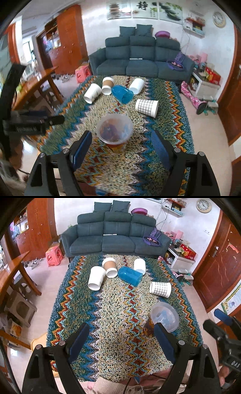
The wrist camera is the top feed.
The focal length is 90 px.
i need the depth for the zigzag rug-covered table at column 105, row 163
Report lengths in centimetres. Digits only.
25

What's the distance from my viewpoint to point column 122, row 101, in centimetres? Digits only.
41

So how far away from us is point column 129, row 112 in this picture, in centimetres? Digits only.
39

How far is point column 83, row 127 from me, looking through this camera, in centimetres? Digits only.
35

